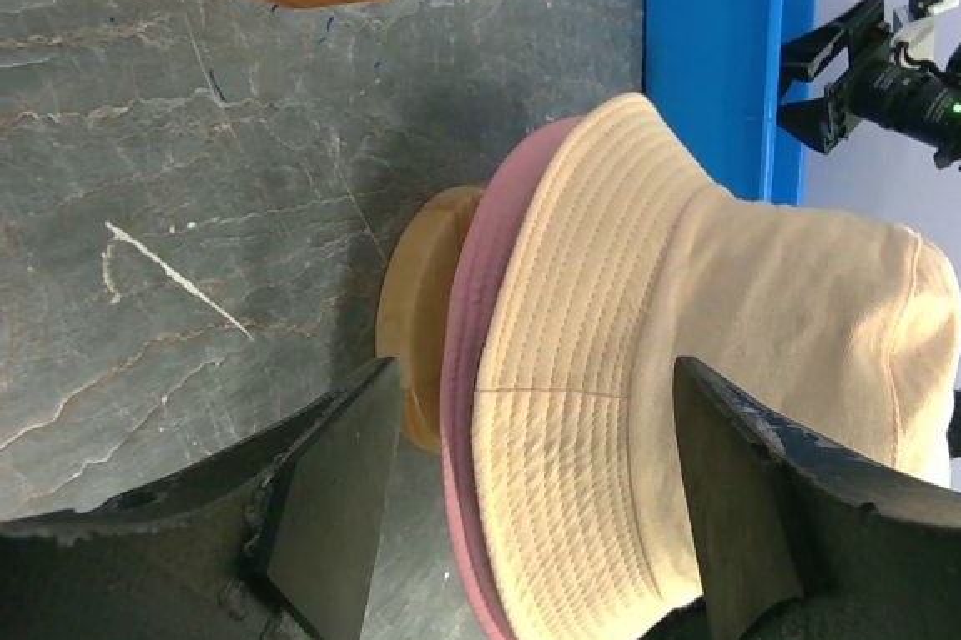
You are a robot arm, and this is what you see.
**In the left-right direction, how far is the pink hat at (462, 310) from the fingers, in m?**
0.028 metres left

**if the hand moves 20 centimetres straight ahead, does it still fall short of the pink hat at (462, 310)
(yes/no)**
no

